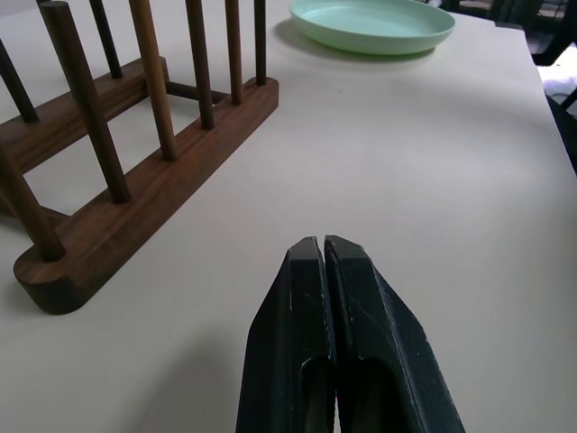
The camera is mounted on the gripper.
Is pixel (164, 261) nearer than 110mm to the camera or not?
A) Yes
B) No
B) No
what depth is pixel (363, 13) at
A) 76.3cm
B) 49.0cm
B) 49.0cm
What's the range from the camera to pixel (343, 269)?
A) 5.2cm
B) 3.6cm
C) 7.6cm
C) 7.6cm
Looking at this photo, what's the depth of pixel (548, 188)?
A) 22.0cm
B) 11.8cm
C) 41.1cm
A) 22.0cm
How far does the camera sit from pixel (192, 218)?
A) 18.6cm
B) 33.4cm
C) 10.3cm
A) 18.6cm
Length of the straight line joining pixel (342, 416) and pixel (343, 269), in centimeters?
2.9cm.
